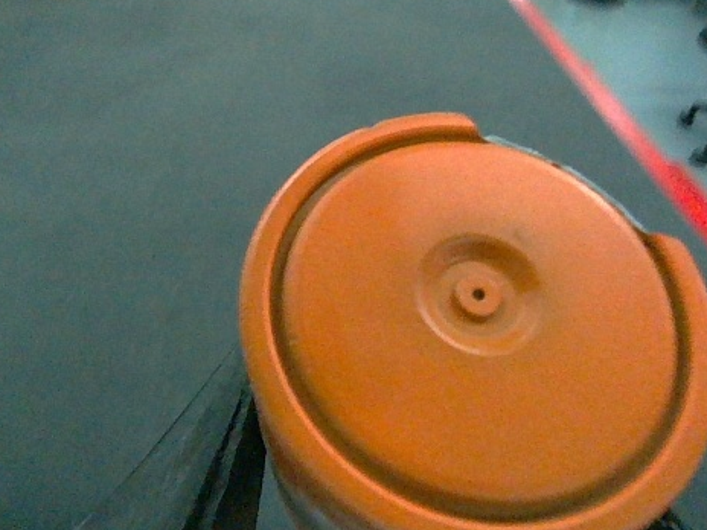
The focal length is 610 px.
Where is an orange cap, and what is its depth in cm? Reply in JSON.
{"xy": [483, 360], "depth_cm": 6.3}
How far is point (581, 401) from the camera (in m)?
0.06
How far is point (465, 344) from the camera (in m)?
0.06
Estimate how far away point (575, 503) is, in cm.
5.9
